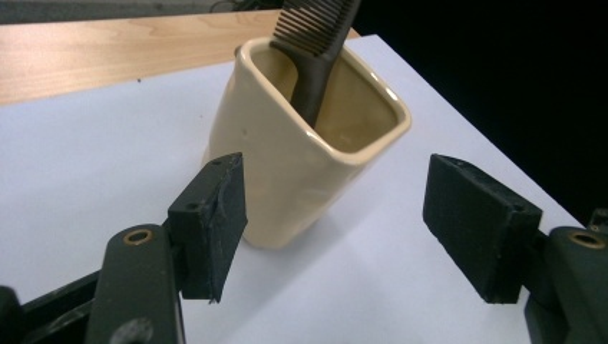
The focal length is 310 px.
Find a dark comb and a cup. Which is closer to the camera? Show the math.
Dark comb: pixel (316, 20), depth ≈ 17.3 cm
Cup: pixel (304, 161), depth ≈ 13.7 cm
Compare the depths: 13.7 < 17.3
Closer: cup
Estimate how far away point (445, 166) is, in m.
0.097
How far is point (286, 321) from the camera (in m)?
0.191
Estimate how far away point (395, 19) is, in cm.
115.0
